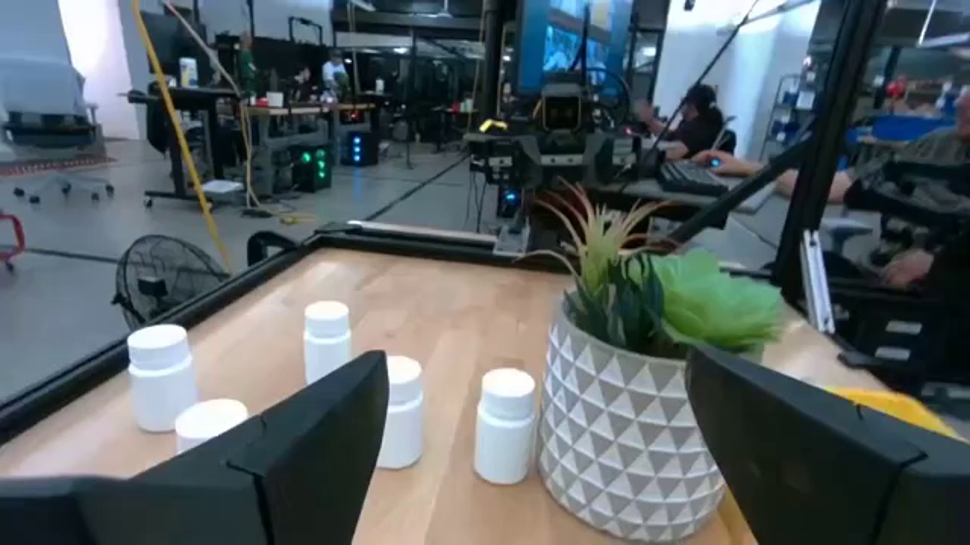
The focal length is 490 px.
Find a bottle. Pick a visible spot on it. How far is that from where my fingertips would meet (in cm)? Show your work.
Where the fingertips would meet: at (534, 363), depth ≈ 11.0 cm
Bottle: at (328, 312), depth ≈ 41.0 cm
Forward = object depth − fingertip depth = 41.0 − 11.0 = 30.0 cm
Right of the fingertips ≈ -14.4 cm
Down from the fingertips ≈ 1.0 cm
Straight-line distance = √(forward² + right² + down²) = √(30.0² + (-14.4)² + 1.0²) = 33.3 cm
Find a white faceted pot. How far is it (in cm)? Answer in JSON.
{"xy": [631, 476], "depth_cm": 28.2}
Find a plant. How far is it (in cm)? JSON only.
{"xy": [655, 303], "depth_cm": 26.6}
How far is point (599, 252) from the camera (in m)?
0.300
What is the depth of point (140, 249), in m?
1.568
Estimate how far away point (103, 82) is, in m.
4.420
